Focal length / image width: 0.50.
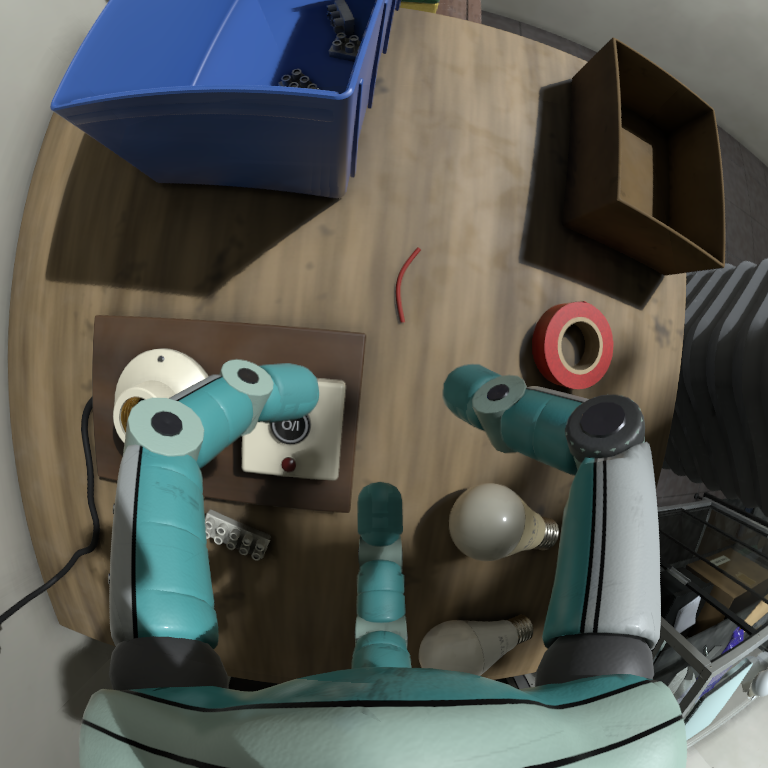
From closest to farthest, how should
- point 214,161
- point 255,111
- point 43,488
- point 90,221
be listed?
point 255,111 → point 214,161 → point 90,221 → point 43,488

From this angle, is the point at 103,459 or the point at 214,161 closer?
the point at 214,161

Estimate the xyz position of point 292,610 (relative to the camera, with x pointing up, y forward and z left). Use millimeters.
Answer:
(-186, 269, 75)

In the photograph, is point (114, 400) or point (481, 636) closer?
point (114, 400)

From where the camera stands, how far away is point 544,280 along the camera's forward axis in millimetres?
255

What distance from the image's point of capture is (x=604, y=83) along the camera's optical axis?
7.32 inches

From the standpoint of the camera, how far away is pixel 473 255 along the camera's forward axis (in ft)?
0.81

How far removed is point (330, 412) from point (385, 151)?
182mm

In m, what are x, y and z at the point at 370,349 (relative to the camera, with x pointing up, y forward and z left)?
(0.023, 0.249, 0.009)

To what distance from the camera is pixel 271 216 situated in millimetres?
231

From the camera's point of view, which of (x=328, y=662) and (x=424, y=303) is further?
(x=328, y=662)

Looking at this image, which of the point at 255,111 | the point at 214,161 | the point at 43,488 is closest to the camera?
the point at 255,111

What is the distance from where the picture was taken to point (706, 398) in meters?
0.41

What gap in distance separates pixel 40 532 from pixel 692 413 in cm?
85.6

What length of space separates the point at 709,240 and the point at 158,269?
1.372ft

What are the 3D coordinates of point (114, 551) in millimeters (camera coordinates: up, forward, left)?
(-27, 46, 43)

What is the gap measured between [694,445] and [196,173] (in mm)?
754

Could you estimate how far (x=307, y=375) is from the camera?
119mm

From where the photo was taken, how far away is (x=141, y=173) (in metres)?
0.21

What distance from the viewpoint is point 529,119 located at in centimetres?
23.7

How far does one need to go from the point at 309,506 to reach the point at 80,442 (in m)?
0.20

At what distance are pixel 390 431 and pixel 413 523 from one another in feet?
0.24

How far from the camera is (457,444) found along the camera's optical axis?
0.864 feet
